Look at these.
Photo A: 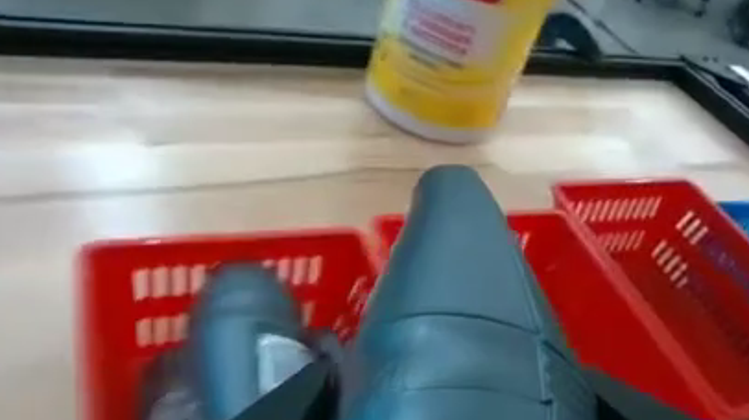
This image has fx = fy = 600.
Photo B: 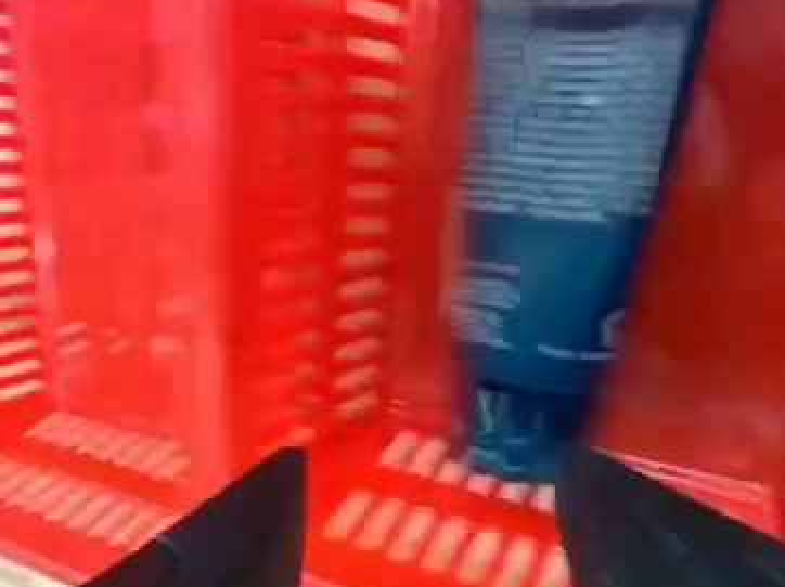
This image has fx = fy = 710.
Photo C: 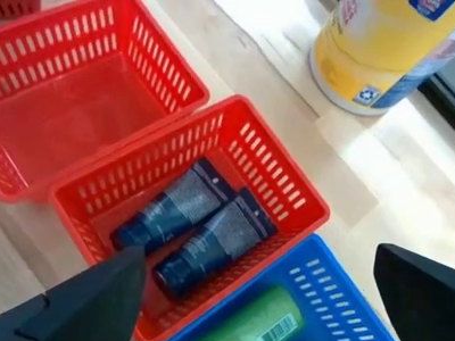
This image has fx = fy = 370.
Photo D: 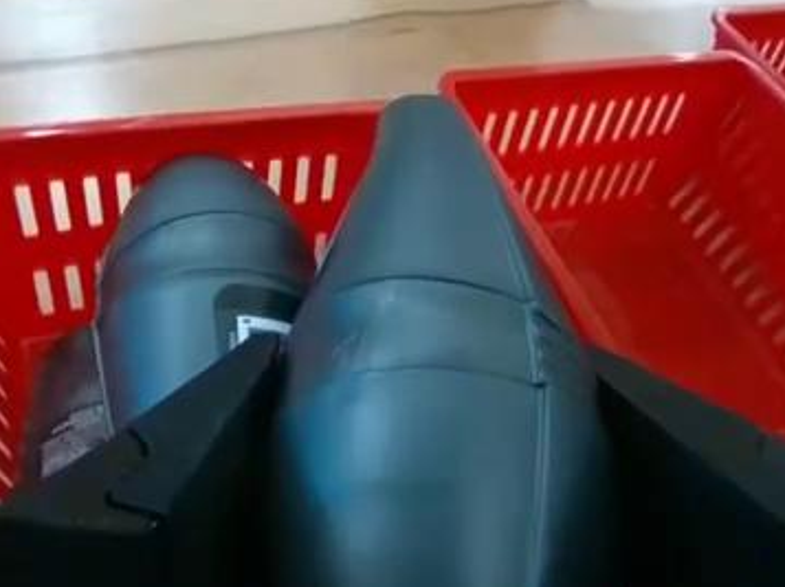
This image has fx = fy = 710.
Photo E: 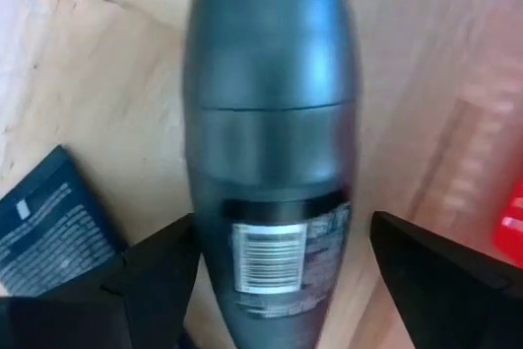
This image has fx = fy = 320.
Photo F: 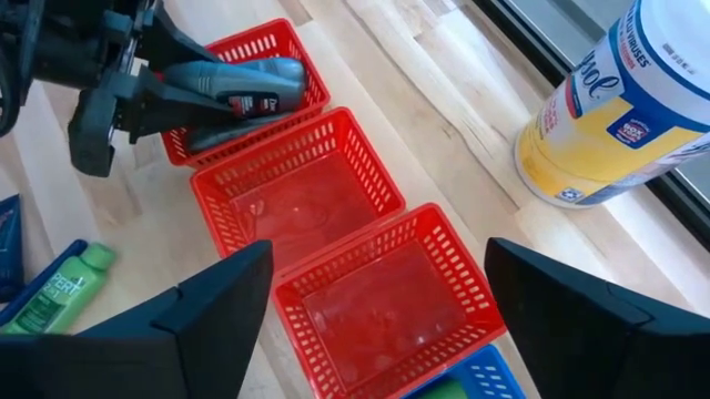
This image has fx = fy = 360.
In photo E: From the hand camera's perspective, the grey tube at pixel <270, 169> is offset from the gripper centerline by 0.03 m up.
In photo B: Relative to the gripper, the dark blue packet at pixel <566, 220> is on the right.
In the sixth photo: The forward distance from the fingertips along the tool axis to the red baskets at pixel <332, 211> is 0.23 m.
